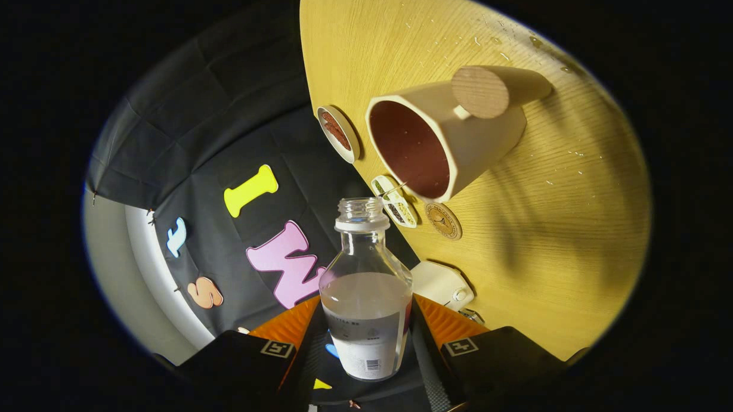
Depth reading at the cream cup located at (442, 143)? about 3.3 inches
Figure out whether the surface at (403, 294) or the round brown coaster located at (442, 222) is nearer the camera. the surface at (403, 294)
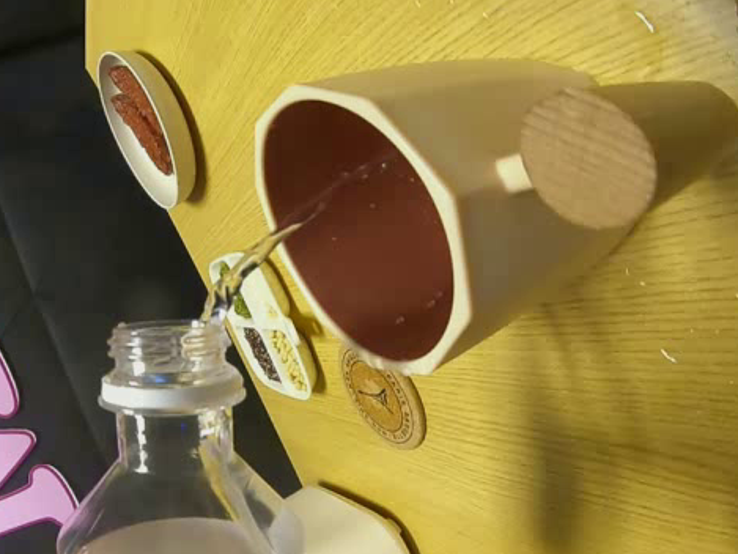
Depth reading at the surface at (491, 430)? about 11.1 inches
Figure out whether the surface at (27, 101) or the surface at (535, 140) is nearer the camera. the surface at (535, 140)
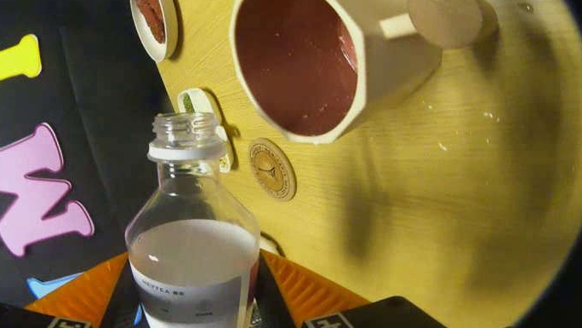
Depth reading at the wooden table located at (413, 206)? about 8.7 inches
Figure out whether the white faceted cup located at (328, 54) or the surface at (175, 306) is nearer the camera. the surface at (175, 306)
